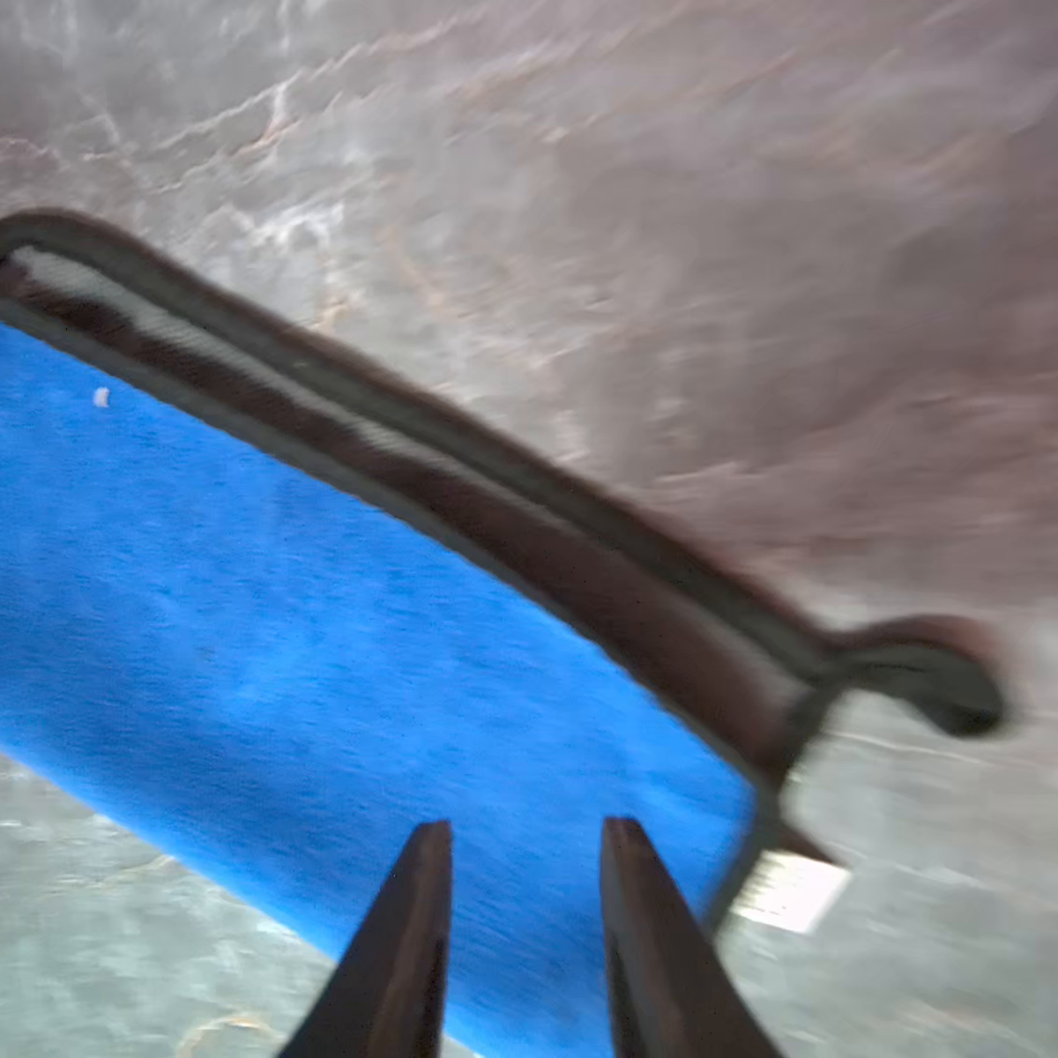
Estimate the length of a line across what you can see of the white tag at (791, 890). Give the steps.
Real size: about 2.2 cm
Endpoints: (781, 930), (801, 855)
Apparent size = sqrt((801 - 781)^2 + (930 - 855)^2) = 78 px
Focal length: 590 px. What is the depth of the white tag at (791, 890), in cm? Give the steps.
Distance from the camera = focal length * real size / apparent size = 590 * 2.2 / 78 = 16.6 cm
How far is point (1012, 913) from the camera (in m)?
0.152
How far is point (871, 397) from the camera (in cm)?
14.1
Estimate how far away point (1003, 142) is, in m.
0.128
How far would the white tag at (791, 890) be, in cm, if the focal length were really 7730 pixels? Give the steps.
Distance from the camera = focal length * real size / apparent size = 7730 * 2.2 / 78 = 218.0 cm
